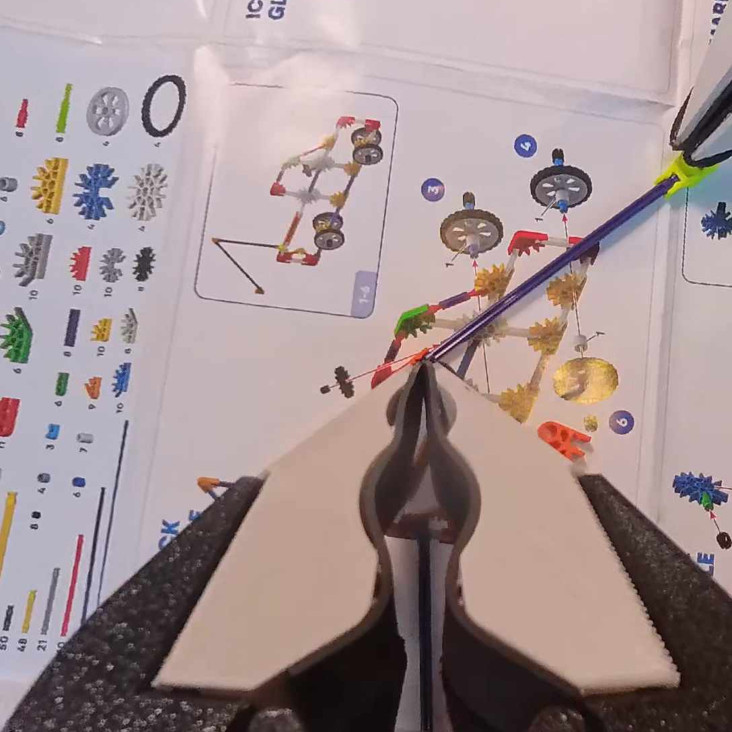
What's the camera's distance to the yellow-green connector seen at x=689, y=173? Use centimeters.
15.8 centimeters
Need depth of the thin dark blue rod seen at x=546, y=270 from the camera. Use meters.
0.157 meters
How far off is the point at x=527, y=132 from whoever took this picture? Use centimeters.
16.9 centimeters
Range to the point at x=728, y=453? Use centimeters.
14.1 centimeters
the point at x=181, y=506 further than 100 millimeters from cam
yes
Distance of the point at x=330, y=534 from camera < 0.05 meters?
no
